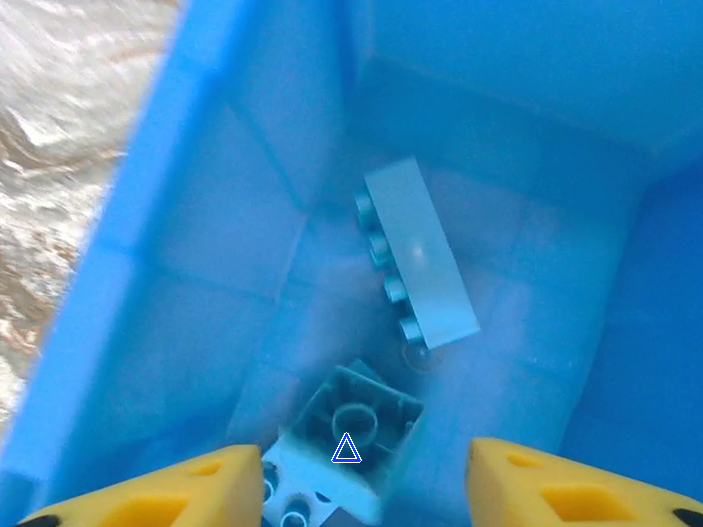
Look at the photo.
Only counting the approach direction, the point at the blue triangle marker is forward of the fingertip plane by 2 in.
